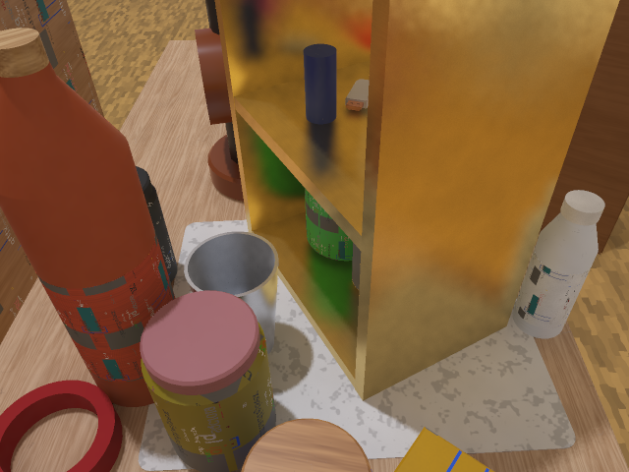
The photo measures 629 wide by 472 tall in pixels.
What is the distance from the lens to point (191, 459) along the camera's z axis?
0.41 metres

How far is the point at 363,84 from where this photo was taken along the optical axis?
0.50 meters

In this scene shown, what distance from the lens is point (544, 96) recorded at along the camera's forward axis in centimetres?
33.8

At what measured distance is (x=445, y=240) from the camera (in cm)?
38.0

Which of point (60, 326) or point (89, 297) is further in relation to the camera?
point (60, 326)

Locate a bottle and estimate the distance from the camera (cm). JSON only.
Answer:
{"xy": [79, 215], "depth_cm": 32.9}

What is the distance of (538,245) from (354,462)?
25.7cm

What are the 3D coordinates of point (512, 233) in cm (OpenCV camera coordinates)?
(15.7, -0.2, 42.1)

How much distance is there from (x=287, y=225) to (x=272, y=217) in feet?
0.06

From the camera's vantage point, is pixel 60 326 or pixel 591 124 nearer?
pixel 60 326

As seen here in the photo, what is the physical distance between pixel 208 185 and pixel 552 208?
1.55 meters

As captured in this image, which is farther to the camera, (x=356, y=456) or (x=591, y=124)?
(x=591, y=124)

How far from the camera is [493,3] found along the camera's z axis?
272 millimetres

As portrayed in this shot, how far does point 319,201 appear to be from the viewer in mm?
400

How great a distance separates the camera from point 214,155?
27.61 inches

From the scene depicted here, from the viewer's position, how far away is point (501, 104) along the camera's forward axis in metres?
0.32

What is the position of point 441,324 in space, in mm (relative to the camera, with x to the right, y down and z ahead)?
(109, 76, 456)

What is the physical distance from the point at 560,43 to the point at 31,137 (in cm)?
31.3
